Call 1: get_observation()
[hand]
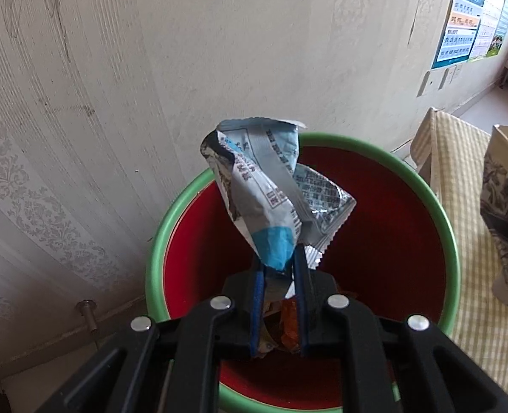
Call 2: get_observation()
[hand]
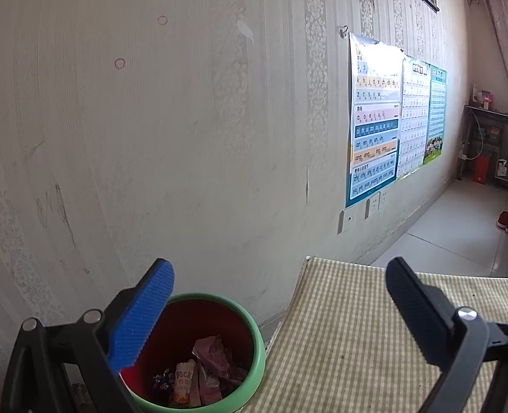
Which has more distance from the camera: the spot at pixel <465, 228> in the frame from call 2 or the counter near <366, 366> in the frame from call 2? the spot at pixel <465, 228> in the frame from call 2
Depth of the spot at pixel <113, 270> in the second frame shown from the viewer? around 47.4 centimetres
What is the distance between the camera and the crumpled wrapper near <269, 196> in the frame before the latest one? around 9.9 centimetres
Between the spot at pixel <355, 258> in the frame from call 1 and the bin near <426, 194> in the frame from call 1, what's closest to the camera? the bin near <426, 194> in the frame from call 1
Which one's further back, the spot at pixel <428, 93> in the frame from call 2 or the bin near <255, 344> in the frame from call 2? the spot at pixel <428, 93> in the frame from call 2
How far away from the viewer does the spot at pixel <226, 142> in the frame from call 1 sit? around 11.2 centimetres
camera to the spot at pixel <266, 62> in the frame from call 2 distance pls around 50.9 centimetres
